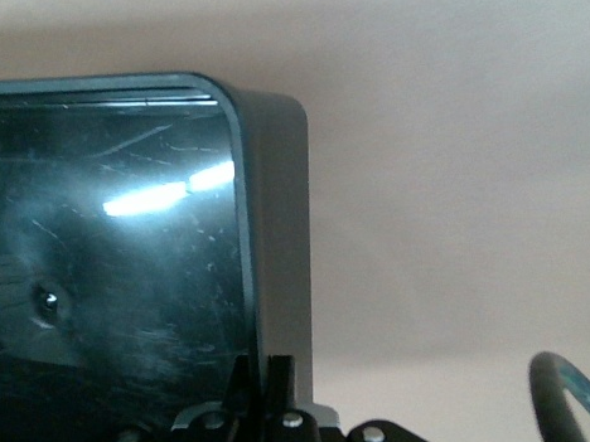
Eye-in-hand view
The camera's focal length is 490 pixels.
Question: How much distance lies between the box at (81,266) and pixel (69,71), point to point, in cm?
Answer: 13.6

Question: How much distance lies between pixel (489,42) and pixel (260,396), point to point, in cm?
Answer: 23.8

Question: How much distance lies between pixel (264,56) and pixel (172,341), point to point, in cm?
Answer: 17.4

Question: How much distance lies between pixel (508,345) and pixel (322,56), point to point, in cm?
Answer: 24.3

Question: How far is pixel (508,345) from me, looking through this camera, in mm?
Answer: 353

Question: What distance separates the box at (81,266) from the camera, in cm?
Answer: 25.8

